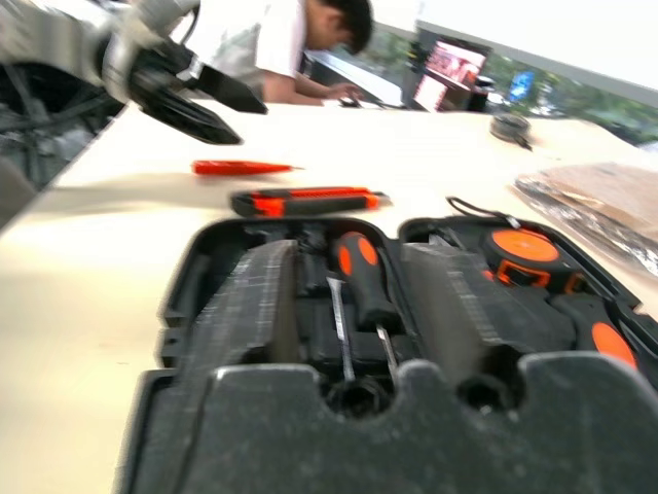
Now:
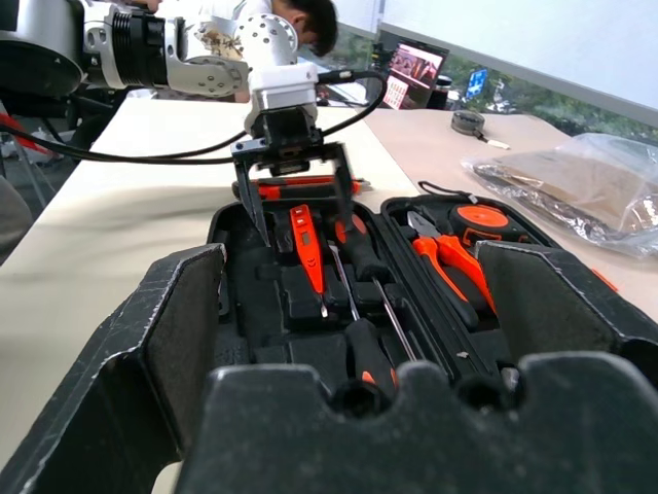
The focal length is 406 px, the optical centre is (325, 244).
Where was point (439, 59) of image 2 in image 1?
[480, 58]
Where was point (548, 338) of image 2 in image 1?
on the gripper
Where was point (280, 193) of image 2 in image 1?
[281, 208]
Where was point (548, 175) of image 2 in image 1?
[608, 193]
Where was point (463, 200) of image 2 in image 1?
[500, 223]
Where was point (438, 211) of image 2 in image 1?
[469, 236]
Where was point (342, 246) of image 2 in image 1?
[347, 279]
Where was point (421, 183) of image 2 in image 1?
[449, 199]
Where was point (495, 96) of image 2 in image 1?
[540, 99]
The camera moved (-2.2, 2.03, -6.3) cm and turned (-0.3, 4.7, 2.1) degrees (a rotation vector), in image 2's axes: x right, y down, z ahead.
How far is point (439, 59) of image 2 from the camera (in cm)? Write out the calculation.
Same point in image 1: (480, 58)
Lens distortion: small
Without the rotation = (480, 58) rotated by (0.3, -4.7, -2.1) degrees = (437, 56)
Shift in y = 56 − 59 = -3 px, too small to triangulate
Estimated depth ≈ 99.7 cm
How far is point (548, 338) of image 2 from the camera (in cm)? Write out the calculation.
Same point in image 1: it moves with the camera, so can't triangulate
Estimated depth ≈ 7.3 cm
